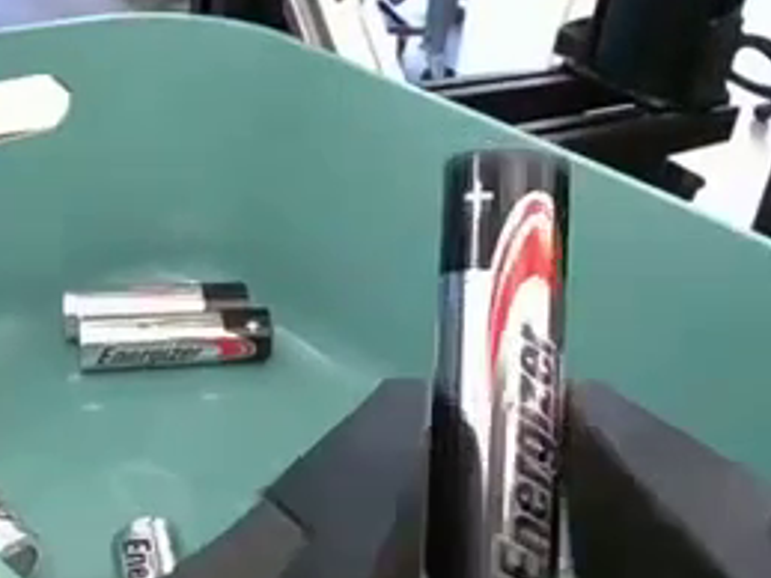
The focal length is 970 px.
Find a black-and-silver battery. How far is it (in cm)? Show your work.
Location: (507, 397)
Endpoints: (433, 389), (564, 393)
Size in pixels = √((564 - 433)² + (393 - 389)²) = 131 px
True size ≈ 1.3 cm
Distance from the camera = focal length × true size / size in pixels = 970 × 1.3 / 131 = 9.6 cm
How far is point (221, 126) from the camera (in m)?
0.26
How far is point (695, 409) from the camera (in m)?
0.20
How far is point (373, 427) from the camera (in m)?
0.09
